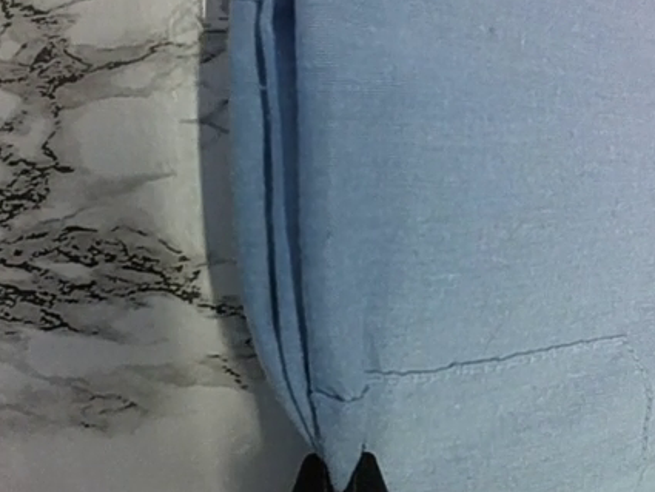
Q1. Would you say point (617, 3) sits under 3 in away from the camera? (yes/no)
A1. no

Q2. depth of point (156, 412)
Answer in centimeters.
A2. About 10.9 cm from the camera.

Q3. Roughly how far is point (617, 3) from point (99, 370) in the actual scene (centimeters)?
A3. The distance is about 15.9 cm.

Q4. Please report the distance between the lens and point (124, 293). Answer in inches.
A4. 4.1 in or so.

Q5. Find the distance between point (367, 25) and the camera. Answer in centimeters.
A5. I'd say 9.5 cm.

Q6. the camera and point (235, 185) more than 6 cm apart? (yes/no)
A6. yes

